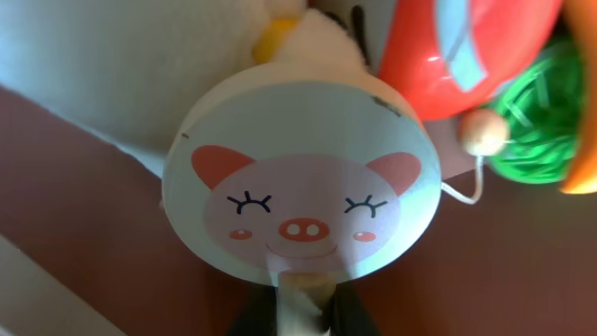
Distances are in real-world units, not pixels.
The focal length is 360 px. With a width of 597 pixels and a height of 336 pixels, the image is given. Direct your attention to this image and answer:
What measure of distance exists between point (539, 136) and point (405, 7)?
6.8 centimetres

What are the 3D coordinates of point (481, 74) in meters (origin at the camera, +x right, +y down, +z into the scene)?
(0.040, -0.021, 0.079)

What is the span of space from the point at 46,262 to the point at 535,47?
12.2 cm

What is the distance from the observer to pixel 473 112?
0.112m

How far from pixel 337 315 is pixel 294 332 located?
0.016 metres

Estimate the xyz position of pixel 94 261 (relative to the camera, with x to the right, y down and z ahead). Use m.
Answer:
(-0.055, 0.025, 0.099)

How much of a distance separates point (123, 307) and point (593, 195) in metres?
0.156

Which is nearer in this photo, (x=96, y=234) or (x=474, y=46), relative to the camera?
(x=474, y=46)

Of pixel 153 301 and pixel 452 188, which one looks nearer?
pixel 153 301

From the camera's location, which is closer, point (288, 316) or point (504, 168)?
point (288, 316)

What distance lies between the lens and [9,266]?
3.14 inches

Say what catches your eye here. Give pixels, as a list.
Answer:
- round pig-faced rattle (300, 188)

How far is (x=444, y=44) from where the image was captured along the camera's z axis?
0.245 feet

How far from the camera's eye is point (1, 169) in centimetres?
8.7

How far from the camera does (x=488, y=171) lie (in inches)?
5.90

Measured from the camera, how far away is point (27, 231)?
0.283ft

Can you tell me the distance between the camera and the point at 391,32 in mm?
76

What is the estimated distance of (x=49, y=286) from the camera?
0.282 ft
